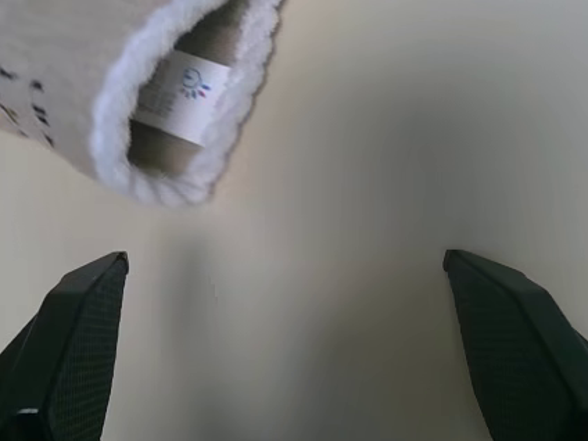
Q1. how far behind point (x=563, y=366), depth-wise, is point (x=147, y=300), in meters? Round it. Answer in a sentence.
A1. Relative to point (x=563, y=366), point (x=147, y=300) is further back by 0.09 meters.

Q2. Give me the range from the camera to point (x=47, y=419). (in meters) Round it. Answer in a sentence.
A2. Measured from the camera, point (x=47, y=419) is 0.07 meters away.

Q3. Please tell me the depth of point (x=329, y=113) as seen from the camera. (in meters) Round it. Answer in a sentence.
A3. Looking through the camera, point (x=329, y=113) is about 0.16 meters away.

Q4. 0.3 meters: is point (x=289, y=340) farther than that from the camera? Yes or no?
A4. no

Q5. Work out how far point (x=290, y=212) is from the camera's viewpoint. (in meters) Round it. Answer in a sentence.
A5. The image puts point (x=290, y=212) at a depth of 0.16 meters.

Q6. How far away from the viewer does point (x=279, y=391) sit, in meters? Round it. Answer in a sentence.
A6. Looking through the camera, point (x=279, y=391) is about 0.15 meters away.

